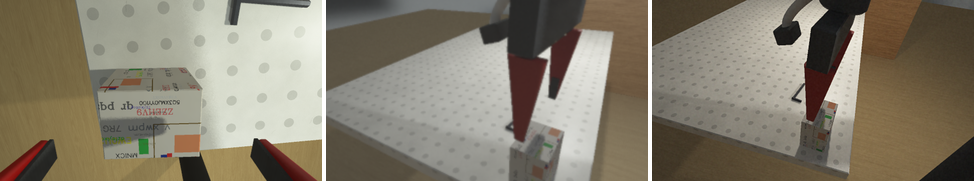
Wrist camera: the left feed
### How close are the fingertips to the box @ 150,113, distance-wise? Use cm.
From the fingertips, the distance to the box @ 150,113 comes to 3.7 cm.

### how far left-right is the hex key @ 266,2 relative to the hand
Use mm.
To line the gripper up with the hex key @ 266,2, it needs to move 110 mm to the right.

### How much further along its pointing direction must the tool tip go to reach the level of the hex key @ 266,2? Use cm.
The axial distance from the jaws to the hex key @ 266,2 is 11.8 cm.

